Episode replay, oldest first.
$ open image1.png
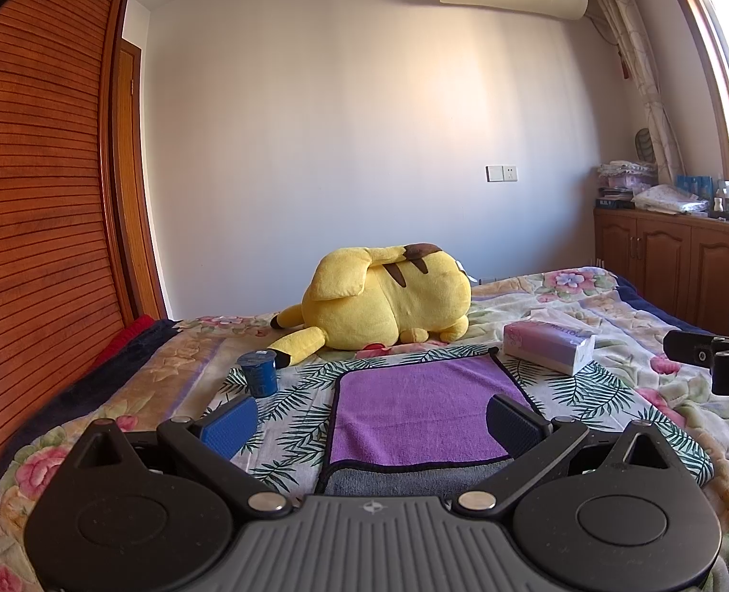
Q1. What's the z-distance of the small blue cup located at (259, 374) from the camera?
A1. Around 56.3 cm.

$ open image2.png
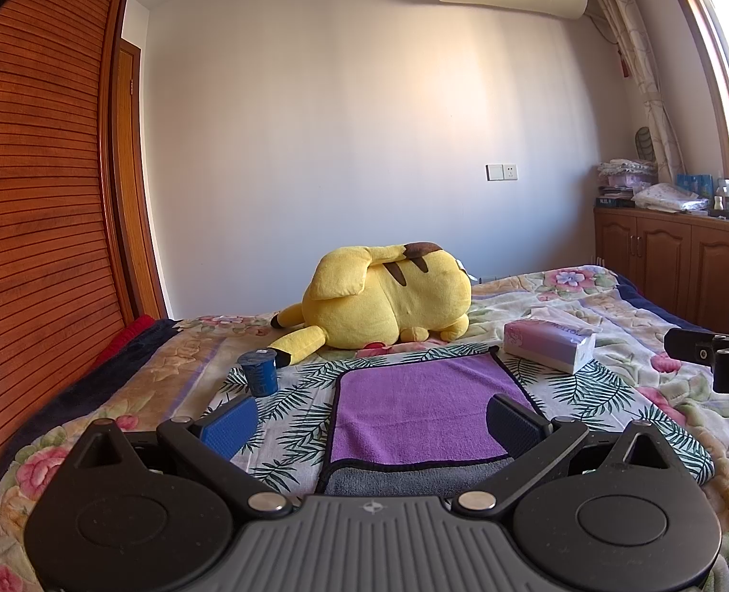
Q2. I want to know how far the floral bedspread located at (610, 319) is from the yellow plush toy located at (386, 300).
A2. Around 56.8 cm.

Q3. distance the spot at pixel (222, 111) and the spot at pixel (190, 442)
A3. Around 198.6 cm.

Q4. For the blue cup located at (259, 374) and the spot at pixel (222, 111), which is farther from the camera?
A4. The spot at pixel (222, 111).

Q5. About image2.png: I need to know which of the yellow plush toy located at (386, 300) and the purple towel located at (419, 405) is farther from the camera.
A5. The yellow plush toy.

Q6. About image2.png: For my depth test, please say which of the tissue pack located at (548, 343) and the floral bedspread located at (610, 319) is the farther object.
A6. The floral bedspread.

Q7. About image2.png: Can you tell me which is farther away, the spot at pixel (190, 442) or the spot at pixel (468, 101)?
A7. The spot at pixel (468, 101).

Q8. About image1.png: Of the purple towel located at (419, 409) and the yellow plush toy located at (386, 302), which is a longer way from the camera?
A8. The yellow plush toy.

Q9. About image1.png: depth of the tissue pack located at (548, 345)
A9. Around 53.9 cm.

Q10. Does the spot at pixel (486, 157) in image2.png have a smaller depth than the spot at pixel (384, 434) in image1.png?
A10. Nope.

